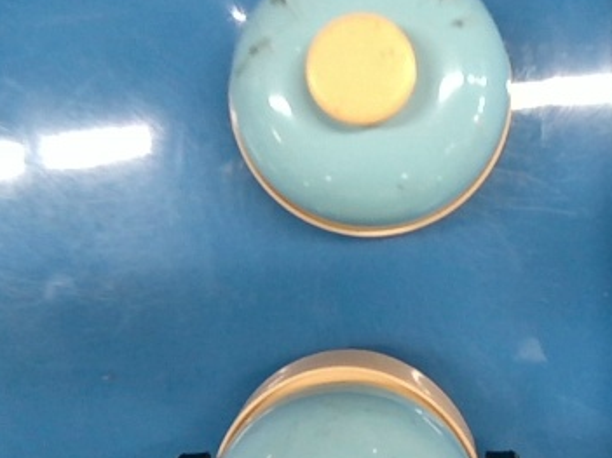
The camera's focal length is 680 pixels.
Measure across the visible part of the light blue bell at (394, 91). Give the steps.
Real span ≈ 5.6 cm
Edges: (229, 91), (508, 91)
Span in the image = 508 − 229 = 279 px
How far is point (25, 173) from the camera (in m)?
0.166
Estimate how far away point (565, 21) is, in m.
0.162
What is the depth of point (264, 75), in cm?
13.0
